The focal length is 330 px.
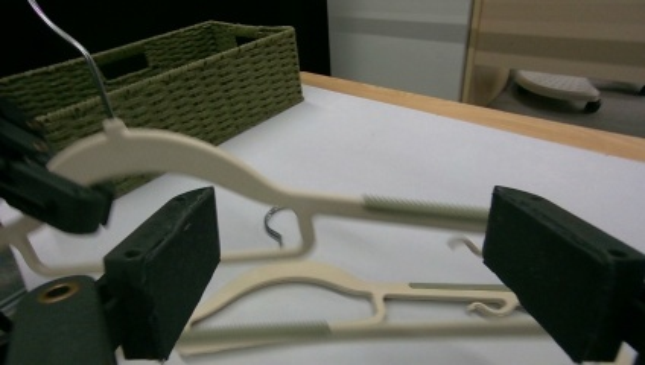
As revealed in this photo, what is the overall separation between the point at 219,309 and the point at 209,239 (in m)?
0.198

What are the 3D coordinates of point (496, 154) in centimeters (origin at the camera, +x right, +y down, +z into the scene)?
(20.5, -3.3, 38.5)

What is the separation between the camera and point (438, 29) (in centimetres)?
140.5

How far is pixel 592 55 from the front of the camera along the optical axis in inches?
44.85

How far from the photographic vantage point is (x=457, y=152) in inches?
15.66

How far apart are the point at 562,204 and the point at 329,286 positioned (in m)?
0.232

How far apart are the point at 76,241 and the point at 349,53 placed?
163.2 cm

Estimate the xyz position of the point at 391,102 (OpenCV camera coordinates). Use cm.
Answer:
(12.1, -13.8, 57.2)

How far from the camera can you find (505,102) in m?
1.753

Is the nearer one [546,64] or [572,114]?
[546,64]

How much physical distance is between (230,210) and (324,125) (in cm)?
20.5

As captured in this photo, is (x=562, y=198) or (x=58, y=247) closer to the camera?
(x=562, y=198)

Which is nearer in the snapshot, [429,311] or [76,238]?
[429,311]

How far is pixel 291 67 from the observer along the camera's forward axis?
0.537m

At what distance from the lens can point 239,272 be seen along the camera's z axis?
0.293 metres

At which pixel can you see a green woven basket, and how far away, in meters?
(228, 69), 0.461 meters

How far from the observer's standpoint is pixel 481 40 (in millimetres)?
1357

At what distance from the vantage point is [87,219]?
0.154 metres
